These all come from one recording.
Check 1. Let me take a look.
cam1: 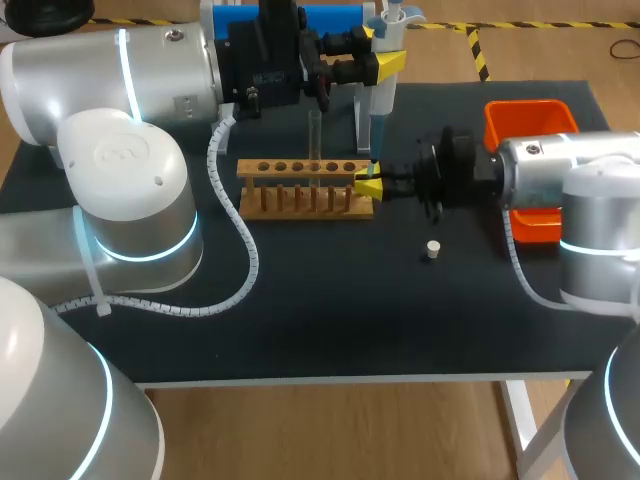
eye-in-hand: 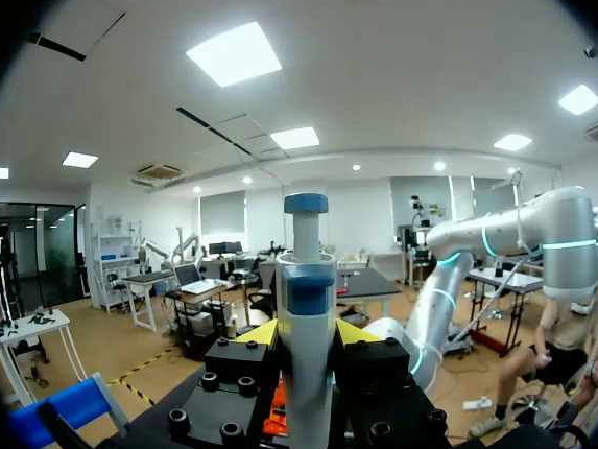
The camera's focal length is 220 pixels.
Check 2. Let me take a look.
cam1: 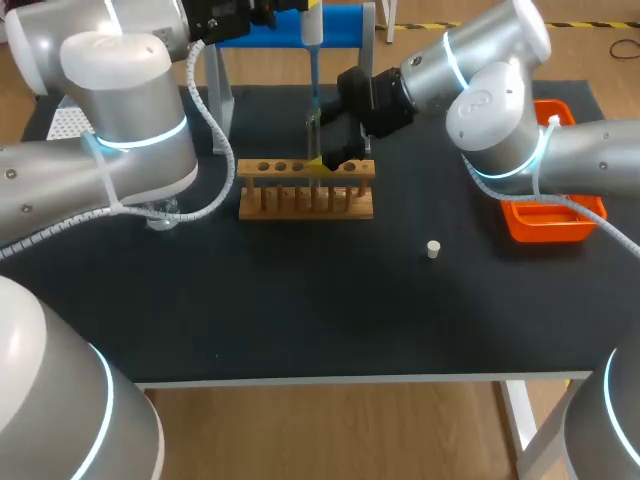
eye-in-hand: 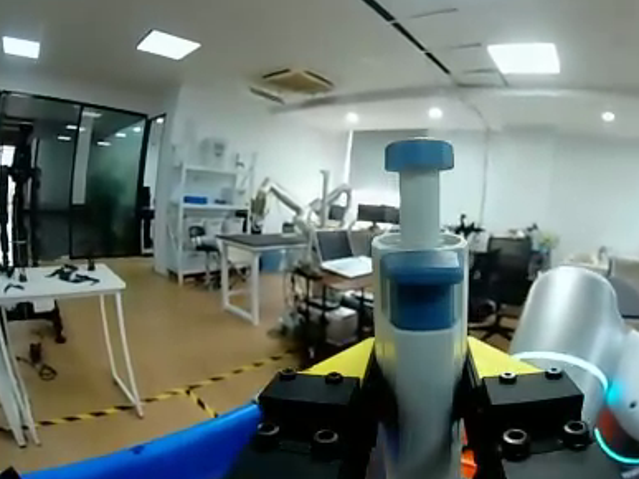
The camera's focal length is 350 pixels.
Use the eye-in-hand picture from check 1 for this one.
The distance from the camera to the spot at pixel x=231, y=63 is 1.33 m.
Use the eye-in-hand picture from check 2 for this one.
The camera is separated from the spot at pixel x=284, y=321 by 3.07 m.
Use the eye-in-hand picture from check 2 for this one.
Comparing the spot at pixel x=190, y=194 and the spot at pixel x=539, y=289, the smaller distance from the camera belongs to the spot at pixel x=539, y=289.
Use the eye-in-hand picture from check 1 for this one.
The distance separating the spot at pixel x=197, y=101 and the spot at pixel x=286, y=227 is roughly 3.94 m.
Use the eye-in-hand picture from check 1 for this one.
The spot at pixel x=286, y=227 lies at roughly 5.49 m from the camera.
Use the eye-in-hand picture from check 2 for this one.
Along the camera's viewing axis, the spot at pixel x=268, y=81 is 4.18 m out.
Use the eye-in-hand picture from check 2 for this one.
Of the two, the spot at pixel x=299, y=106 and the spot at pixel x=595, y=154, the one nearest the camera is the spot at pixel x=595, y=154.
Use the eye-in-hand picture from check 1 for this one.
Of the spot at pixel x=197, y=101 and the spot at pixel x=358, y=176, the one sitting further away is the spot at pixel x=358, y=176.
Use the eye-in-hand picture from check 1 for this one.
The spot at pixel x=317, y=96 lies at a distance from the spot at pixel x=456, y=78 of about 1.45 m.
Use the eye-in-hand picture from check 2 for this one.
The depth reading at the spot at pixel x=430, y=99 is 3.97 m.
